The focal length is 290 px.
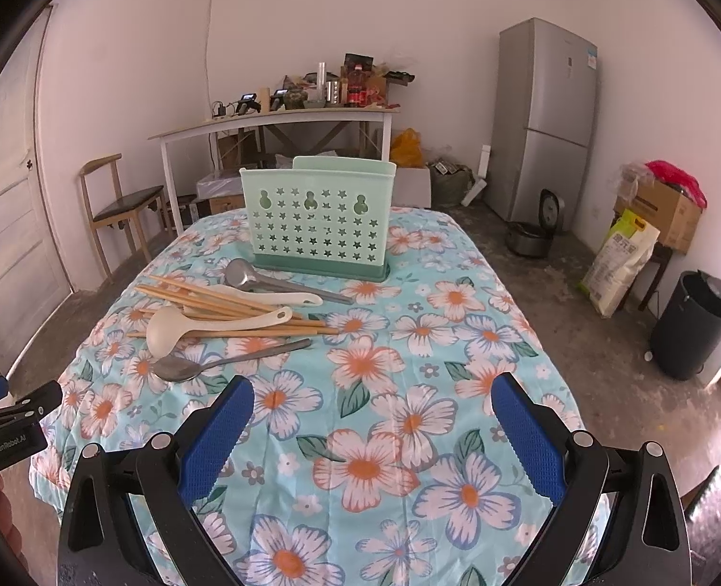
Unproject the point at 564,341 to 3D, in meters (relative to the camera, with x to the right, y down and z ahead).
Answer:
(0.844, 0.200, 0.987)

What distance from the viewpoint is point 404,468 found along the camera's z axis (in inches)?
7.12

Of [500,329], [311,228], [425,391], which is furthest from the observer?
[311,228]

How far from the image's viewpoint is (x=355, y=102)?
1.358 metres

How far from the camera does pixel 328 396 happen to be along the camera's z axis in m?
0.233

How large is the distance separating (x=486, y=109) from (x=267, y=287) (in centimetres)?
249.7

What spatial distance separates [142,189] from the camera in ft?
5.036

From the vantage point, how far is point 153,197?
4.156 ft

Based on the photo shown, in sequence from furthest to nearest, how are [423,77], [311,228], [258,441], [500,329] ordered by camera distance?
1. [423,77]
2. [311,228]
3. [500,329]
4. [258,441]

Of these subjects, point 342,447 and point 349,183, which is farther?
point 349,183

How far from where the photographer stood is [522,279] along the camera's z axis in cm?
135.2

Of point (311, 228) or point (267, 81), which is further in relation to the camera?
point (267, 81)

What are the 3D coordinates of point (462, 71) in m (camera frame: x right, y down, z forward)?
(0.804, -1.818, 1.762)

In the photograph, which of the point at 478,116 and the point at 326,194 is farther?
the point at 478,116

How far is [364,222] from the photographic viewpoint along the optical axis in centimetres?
33.3

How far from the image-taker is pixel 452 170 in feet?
6.601

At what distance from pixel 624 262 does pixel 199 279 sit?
5.226 ft

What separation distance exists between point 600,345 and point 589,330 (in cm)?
9.9

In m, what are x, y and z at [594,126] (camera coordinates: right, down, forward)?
(1.739, -1.285, 1.395)

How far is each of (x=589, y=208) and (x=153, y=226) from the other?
10.837 ft

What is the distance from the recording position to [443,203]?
212.1 cm

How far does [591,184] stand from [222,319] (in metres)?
2.500

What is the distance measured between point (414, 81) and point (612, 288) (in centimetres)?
202.9
